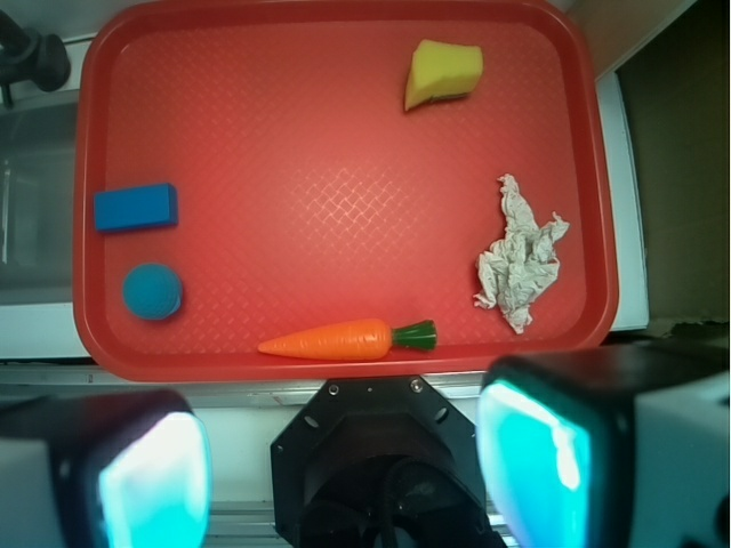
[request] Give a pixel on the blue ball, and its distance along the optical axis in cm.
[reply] (153, 290), 26.3cm
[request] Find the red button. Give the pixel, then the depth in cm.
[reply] not in view
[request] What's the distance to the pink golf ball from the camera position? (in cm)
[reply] no pink golf ball visible
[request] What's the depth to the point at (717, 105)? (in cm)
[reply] 22.0
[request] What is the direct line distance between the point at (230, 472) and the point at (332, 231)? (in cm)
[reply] 20.1
